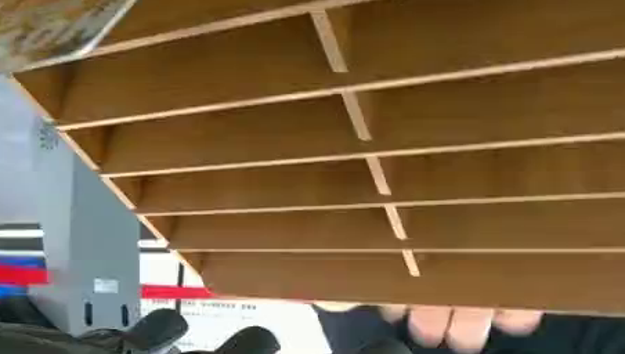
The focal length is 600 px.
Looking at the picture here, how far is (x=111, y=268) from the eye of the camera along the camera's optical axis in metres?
1.298

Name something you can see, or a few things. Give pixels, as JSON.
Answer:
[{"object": "box", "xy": [469, 148]}, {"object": "yellowish printed card", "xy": [54, 3]}]

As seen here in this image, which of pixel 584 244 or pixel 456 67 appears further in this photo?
pixel 584 244

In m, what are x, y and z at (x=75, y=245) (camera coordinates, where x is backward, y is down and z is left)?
(-1.236, 0.148, 0.515)

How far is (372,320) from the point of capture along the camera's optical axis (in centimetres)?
79.4

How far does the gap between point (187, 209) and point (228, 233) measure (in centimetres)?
2.6

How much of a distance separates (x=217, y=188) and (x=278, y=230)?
0.097ft

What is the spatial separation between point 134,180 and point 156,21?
93mm

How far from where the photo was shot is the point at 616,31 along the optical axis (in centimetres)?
12.7

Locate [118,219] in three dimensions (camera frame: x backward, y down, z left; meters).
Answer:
(-1.341, 0.097, 0.452)

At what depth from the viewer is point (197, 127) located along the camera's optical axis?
0.188 metres

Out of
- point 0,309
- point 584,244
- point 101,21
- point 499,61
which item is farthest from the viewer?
point 0,309

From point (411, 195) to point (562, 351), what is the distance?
0.727 metres

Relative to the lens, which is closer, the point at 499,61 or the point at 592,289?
the point at 499,61

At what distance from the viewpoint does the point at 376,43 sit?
0.144m

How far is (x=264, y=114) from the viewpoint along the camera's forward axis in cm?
18.1

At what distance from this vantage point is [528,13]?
0.440 feet

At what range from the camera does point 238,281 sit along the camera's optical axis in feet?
0.802
